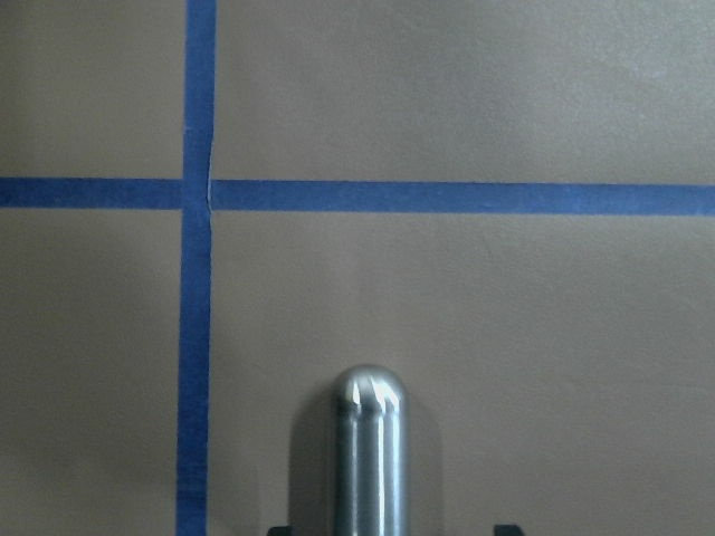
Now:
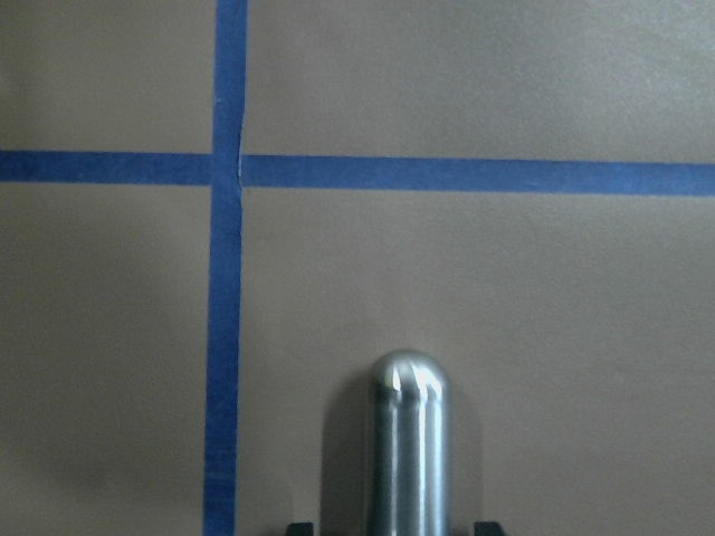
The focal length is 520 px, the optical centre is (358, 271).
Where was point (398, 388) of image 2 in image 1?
[358, 401]
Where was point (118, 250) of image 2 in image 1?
[94, 272]
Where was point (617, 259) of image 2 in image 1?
[567, 276]
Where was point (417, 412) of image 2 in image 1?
[376, 424]
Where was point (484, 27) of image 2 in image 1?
[439, 57]
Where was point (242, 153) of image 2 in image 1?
[212, 178]
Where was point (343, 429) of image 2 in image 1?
[309, 440]
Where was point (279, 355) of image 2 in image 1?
[248, 370]
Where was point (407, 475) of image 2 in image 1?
[368, 483]
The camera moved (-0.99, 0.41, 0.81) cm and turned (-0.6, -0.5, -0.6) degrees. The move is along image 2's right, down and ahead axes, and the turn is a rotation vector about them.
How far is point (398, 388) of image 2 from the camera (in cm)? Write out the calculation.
Same point in image 1: (358, 401)
Lens distortion: small
Without the rotation = (358, 401) rotated by (0.6, 0.5, 0.6) degrees = (361, 395)
Parallax in x = 361 − 398 = -37 px
Pixels from centre = 361 − 358 = 3 px
Depth = (focal length × move right − pixels from centre × move ahead) ÷ parallax = (520 × (-0.99) − 3 × 0.81) ÷ (-37) = (-514.8 − 2.43) ÷ (-37) = -517.23 ÷ (-37) = 14.0 cm
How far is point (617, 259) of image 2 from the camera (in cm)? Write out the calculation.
Same point in image 1: (567, 276)
Lens distortion: small
Without the rotation = (567, 276) rotated by (0.6, 0.5, 0.6) degrees = (572, 273)
Parallax in x = 572 − 617 = -45 px
Pixels from centre = 572 − 358 = 214 px
Depth = (focal length × move right − pixels from centre × move ahead) ÷ parallax = (520 × (-0.99) − 214 × 0.81) ÷ (-45) = (-514.8 − 173.34) ÷ (-45) = -688.14 ÷ (-45) = 15.3 cm
